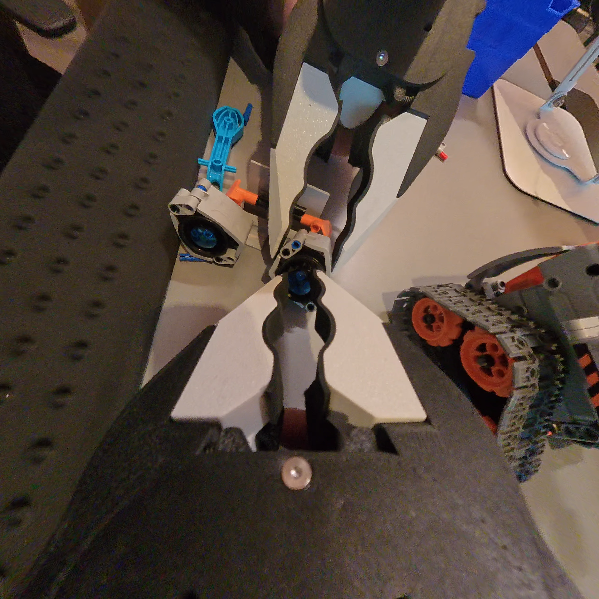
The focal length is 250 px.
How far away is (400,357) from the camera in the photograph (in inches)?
3.18

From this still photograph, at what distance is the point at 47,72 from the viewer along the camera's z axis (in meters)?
0.27

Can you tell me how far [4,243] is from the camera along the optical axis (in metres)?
0.13

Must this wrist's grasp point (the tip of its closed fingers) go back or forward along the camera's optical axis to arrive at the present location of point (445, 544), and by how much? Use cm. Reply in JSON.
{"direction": "back", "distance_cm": 11.1}

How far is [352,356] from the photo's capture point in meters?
0.08

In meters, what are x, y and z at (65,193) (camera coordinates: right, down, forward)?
(-0.138, -0.063, 0.149)

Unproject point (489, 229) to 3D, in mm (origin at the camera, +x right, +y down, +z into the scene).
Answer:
(202, -75, 268)

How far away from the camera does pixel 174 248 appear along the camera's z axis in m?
0.17

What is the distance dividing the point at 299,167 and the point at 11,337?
0.550 feet

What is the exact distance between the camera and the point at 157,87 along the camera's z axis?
0.629ft

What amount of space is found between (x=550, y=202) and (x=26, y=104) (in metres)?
0.54

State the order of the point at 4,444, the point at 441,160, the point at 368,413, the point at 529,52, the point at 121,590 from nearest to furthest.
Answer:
1. the point at 121,590
2. the point at 368,413
3. the point at 4,444
4. the point at 441,160
5. the point at 529,52

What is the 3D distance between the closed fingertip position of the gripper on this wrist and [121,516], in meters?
0.12

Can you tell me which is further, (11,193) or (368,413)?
(11,193)

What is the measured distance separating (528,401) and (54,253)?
257 mm

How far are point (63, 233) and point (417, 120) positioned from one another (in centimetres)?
20.5

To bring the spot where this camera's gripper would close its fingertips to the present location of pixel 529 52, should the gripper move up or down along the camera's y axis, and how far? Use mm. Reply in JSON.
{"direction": "up", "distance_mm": 431}

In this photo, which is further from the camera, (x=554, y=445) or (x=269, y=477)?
(x=554, y=445)

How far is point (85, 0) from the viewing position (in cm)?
50.9

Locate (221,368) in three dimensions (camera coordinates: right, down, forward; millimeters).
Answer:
(-24, 21, 76)

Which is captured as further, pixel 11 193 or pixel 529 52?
pixel 529 52

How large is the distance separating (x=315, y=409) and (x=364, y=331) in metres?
0.09

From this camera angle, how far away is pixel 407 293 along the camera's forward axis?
0.608 ft

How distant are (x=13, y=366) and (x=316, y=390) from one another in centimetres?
15.4

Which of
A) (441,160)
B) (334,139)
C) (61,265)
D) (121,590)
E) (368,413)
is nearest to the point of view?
(121,590)

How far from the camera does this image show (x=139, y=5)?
0.21m

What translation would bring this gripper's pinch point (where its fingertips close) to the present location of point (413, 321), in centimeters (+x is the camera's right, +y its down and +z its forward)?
(8.7, 3.1, 4.0)
